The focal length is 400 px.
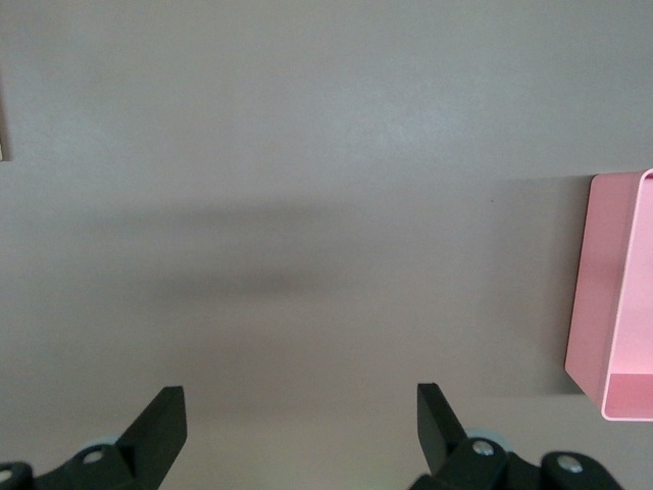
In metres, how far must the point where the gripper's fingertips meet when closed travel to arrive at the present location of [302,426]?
0.524

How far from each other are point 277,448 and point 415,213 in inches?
17.29

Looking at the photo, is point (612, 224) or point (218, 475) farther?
point (218, 475)

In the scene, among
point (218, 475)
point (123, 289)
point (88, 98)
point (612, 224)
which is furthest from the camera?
point (218, 475)

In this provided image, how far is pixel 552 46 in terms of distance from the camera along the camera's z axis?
507mm

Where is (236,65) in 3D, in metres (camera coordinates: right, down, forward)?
(-0.123, -0.239, 0.520)

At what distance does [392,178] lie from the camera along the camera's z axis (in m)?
0.548

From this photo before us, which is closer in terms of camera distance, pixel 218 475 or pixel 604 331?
pixel 604 331

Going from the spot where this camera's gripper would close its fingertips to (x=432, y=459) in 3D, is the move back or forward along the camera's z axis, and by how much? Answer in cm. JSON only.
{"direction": "back", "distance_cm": 3.7}

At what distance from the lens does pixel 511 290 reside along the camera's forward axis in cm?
57.9

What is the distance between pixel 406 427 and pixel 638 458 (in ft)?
1.243

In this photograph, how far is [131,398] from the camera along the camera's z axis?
62.8 centimetres

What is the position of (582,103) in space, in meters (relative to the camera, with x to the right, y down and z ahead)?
(0.338, -0.191, 0.522)

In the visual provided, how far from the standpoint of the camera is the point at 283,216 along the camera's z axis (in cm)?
56.2

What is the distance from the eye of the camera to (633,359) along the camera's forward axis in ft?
1.943

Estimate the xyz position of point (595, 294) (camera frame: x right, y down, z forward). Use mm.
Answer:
(358, 64, 525)

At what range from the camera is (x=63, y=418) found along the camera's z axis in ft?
2.092

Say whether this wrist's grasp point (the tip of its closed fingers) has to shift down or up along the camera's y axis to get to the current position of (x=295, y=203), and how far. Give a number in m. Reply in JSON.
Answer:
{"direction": "up", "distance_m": 0.120}

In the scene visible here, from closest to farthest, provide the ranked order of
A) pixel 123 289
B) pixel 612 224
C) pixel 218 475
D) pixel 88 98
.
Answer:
pixel 612 224 → pixel 88 98 → pixel 123 289 → pixel 218 475

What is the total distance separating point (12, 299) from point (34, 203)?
157mm

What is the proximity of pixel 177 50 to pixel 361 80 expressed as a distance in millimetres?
247

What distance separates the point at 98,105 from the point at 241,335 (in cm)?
38.0

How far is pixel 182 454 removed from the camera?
64.9 cm

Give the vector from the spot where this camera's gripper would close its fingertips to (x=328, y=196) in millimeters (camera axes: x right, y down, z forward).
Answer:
(9, -130, 391)

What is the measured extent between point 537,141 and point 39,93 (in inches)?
26.78

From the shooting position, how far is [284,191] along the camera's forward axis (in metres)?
0.554
